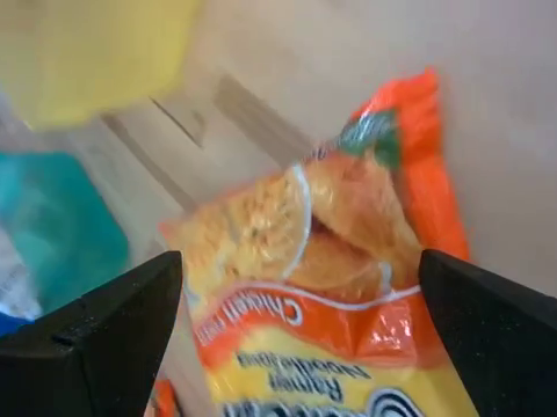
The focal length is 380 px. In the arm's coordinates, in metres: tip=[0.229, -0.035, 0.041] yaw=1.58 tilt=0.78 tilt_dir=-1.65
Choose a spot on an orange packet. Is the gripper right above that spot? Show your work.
Orange packet: pixel (334, 278)
Spot straight below the gripper: (324, 263)
Gap right in the picture ≈ 0.003 m
Gap up in the picture ≈ -0.004 m
Picture right, in the arm's axes = (cos(yaw), sin(yaw)) = (cos(1.58), sin(1.58)) = (-0.009, 1.000)
Picture up, in the arm's axes = (-sin(yaw), cos(yaw)) = (-1.000, -0.009)
Move = gap right × picture right + gap up × picture up = 0.003 × (-0.009, 1.000) + (-0.004) × (-1.000, -0.009) = (0.004, 0.003) m
New position = tip + move = (0.229, -0.035) + (0.004, 0.003) = (0.233, -0.032) m
Distance to move = √(0.004² + 0.003²) = 0.005 m
Lined up (within 0.02 m)? 0.005 < 0.02, so yes
